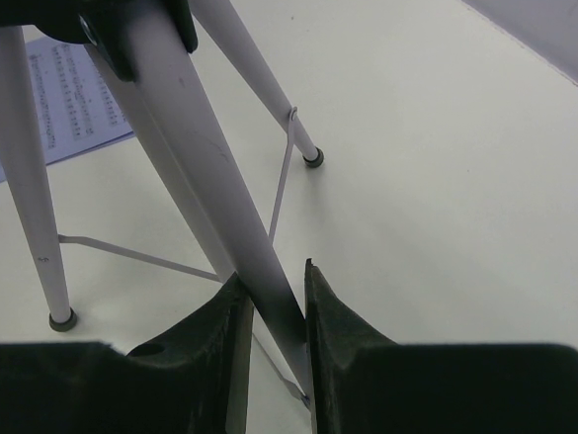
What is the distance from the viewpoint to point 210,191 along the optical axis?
102 mm

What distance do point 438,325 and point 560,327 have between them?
10.0cm

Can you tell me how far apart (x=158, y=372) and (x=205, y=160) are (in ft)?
0.199

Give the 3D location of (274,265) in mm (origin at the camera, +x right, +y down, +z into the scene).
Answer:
(-5, 15, 123)

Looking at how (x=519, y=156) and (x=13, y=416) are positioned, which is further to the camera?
(x=519, y=156)

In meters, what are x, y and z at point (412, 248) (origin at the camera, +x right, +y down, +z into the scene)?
(0.112, 0.029, 0.348)

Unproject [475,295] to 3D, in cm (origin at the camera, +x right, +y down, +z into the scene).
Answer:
(15.9, 6.7, 32.5)

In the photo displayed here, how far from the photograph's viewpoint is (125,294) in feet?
1.117

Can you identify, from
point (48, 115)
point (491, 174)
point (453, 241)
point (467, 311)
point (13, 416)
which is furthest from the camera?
point (48, 115)

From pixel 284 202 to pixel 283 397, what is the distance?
17.4cm

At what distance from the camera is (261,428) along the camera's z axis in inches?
11.21

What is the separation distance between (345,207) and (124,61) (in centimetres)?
30.3

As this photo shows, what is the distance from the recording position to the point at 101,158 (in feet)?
1.354

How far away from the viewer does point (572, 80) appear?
0.438 meters

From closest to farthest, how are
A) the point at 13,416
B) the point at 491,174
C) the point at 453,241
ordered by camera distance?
the point at 13,416 < the point at 453,241 < the point at 491,174

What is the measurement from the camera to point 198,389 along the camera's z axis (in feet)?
0.209

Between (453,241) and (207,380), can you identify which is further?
(453,241)

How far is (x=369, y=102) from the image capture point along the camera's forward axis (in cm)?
43.5

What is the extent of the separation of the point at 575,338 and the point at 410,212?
16.7 cm

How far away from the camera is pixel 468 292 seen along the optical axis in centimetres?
32.6

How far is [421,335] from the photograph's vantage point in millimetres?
311

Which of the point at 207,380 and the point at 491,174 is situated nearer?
the point at 207,380

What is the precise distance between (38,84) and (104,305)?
30.7 cm
